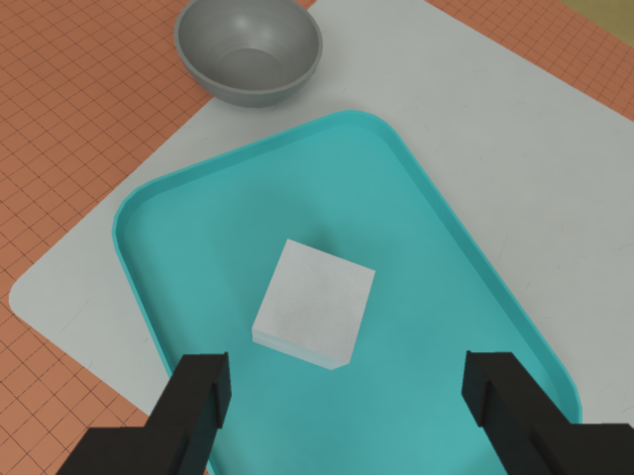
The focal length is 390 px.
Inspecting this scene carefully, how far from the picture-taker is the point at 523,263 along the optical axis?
0.28 metres

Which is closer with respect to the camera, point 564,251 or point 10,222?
point 10,222

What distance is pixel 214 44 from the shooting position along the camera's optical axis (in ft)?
1.00

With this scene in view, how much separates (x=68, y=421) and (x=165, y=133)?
0.623ft

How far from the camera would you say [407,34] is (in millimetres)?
357

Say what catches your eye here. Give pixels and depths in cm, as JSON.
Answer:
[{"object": "cube", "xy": [313, 306], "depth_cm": 19.6}, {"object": "tray", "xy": [410, 327], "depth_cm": 25.1}, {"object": "bowl", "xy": [249, 48], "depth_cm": 31.7}]

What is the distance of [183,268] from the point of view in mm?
244

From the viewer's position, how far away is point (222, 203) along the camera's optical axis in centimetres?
26.4

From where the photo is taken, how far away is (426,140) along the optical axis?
1.030 ft

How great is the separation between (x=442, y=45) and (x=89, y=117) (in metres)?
0.30

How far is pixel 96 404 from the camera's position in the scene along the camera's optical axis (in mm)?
212

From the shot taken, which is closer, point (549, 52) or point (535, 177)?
point (535, 177)

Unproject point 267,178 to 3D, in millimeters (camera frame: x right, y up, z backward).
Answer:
(-35, 42, -276)

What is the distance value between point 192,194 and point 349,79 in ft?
0.54

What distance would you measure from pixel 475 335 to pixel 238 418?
15.6cm

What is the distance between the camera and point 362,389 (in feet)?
0.76

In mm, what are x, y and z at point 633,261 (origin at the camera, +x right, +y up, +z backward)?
(242, -19, -298)

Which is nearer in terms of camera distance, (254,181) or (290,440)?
(290,440)
